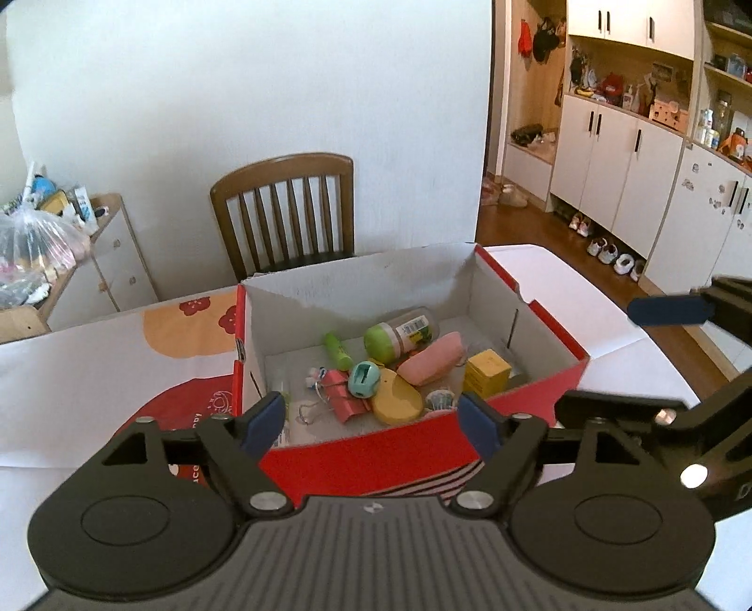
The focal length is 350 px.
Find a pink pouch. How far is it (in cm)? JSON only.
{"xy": [430, 360], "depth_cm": 33.9}
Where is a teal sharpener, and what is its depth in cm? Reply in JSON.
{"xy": [364, 379], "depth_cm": 33.5}
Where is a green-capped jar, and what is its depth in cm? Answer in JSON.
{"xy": [400, 334], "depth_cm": 37.4}
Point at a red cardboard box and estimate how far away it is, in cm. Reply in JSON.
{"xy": [367, 458], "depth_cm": 22.9}
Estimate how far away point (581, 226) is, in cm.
212.6
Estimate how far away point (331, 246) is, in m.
1.219
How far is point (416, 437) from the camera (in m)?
0.224
